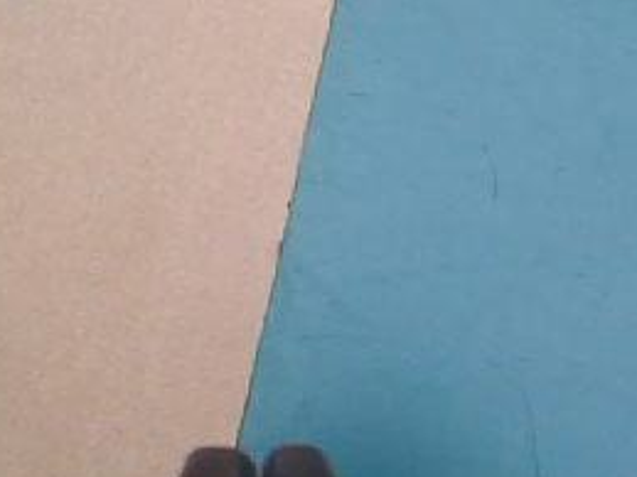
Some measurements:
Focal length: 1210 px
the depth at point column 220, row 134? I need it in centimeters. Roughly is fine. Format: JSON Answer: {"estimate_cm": 26}
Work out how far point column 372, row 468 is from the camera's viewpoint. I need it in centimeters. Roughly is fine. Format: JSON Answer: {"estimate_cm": 25}
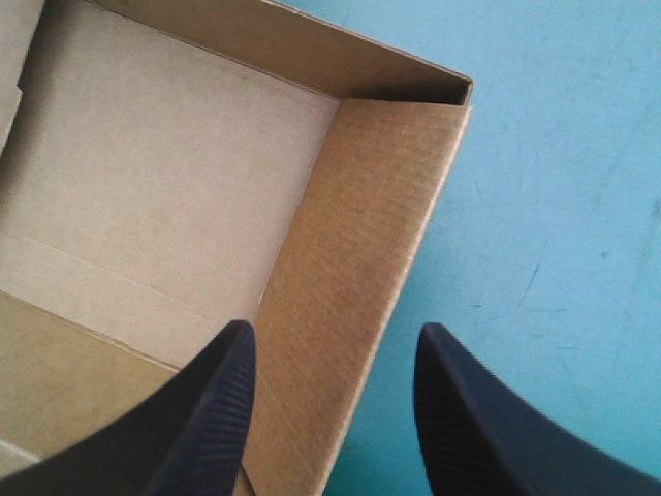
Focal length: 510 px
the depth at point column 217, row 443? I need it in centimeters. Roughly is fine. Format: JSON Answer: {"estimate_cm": 9}
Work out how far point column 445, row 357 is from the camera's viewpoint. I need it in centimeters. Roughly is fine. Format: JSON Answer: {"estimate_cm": 10}
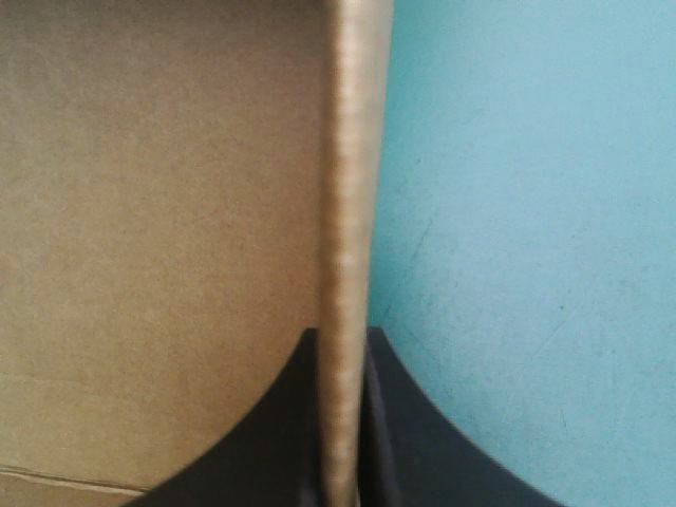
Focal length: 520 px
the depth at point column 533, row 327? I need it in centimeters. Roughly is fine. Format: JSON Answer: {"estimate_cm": 27}
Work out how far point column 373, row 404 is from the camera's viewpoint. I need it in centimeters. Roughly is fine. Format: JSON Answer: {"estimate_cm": 9}
